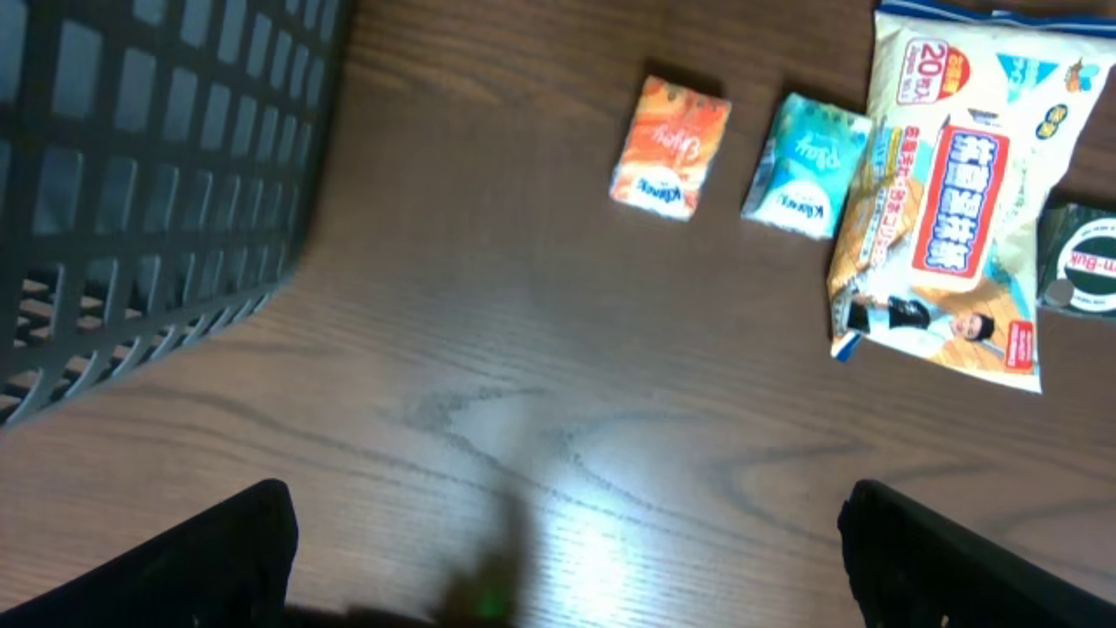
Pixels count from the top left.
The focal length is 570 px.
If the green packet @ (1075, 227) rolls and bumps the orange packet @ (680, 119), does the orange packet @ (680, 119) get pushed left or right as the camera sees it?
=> left
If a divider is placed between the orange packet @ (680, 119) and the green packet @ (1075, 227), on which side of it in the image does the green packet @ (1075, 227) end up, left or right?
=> right
